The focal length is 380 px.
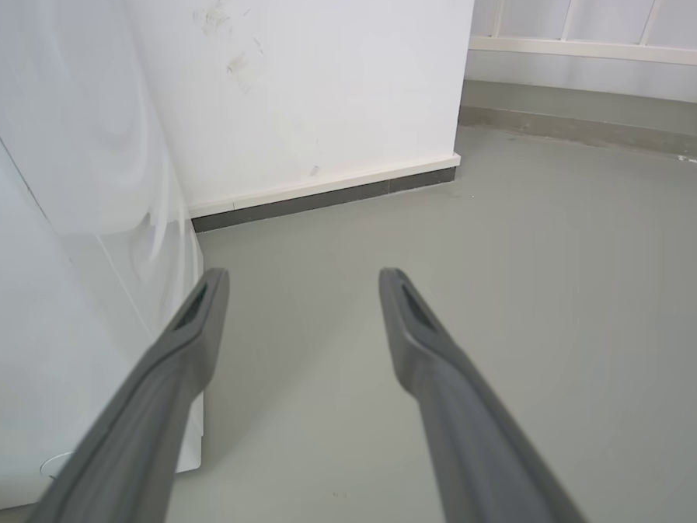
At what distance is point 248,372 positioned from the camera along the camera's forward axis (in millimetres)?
633

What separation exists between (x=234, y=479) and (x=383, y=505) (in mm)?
199

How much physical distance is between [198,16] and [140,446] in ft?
2.69

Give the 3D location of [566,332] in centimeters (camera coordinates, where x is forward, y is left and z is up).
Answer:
(69.8, -36.6, -11.9)

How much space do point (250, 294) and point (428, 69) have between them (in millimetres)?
619

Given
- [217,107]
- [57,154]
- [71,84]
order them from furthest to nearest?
1. [217,107]
2. [71,84]
3. [57,154]

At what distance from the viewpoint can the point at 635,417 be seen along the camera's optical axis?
58.0cm

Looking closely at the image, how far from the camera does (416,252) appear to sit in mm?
862

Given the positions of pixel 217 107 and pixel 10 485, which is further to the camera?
pixel 217 107

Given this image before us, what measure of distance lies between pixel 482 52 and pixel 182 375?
5.504 ft

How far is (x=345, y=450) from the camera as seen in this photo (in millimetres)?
541

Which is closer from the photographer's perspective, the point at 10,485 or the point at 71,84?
the point at 71,84

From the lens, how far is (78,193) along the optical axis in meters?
0.28

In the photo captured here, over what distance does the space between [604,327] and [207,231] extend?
0.85 meters

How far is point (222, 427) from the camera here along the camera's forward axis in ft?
1.85

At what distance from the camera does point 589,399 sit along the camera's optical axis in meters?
0.60

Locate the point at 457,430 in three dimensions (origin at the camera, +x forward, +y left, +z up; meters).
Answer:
(0.074, -0.020, -0.031)

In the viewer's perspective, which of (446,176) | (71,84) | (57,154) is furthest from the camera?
(446,176)

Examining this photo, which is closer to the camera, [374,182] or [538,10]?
[374,182]

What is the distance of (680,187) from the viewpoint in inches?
40.50

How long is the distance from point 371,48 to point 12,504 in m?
0.96

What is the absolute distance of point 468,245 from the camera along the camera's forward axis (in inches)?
34.49

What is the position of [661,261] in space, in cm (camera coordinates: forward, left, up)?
(83.0, -62.0, 0.0)
